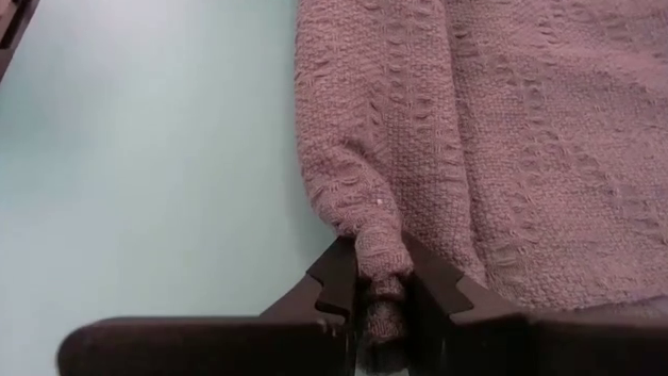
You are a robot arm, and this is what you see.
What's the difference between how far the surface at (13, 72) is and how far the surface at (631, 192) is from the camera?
Around 2.8 cm, I think.
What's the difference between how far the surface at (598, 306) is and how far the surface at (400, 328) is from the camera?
Around 2.8 cm, I think.
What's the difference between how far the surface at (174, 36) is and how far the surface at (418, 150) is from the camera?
Around 4.7 cm, I think.
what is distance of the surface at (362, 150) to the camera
It's roughly 10.6 cm from the lens.
